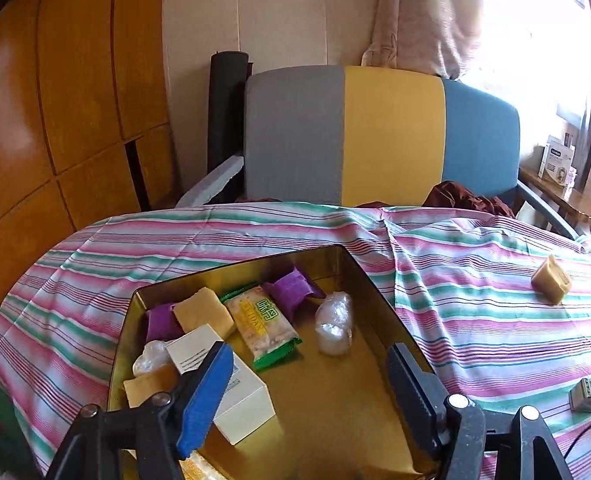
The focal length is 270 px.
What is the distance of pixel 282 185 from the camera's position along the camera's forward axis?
1.022 m

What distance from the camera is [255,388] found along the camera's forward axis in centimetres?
17.6

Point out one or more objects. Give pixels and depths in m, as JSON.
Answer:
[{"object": "whole bench", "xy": [232, 239], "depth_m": 0.462}, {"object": "gold tin", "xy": [245, 265], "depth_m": 0.323}]

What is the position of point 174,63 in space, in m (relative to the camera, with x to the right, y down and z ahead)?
(-0.626, -0.932, 1.059)

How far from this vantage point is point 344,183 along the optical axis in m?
0.973

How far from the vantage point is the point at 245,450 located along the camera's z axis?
0.568ft

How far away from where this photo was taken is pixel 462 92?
0.773m

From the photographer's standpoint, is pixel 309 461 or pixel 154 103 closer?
pixel 309 461

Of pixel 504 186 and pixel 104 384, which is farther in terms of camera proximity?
pixel 504 186

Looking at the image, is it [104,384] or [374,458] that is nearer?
[374,458]

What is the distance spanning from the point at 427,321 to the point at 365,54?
1.119 meters

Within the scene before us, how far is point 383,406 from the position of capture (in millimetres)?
203

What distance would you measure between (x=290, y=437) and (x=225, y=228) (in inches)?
15.10

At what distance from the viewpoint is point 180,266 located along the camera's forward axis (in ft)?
1.338

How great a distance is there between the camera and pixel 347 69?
33.46 inches

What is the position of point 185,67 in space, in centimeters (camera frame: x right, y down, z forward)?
(-56.2, -89.7, 107.4)

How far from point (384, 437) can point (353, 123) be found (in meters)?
0.939

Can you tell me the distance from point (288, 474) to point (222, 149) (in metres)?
1.129
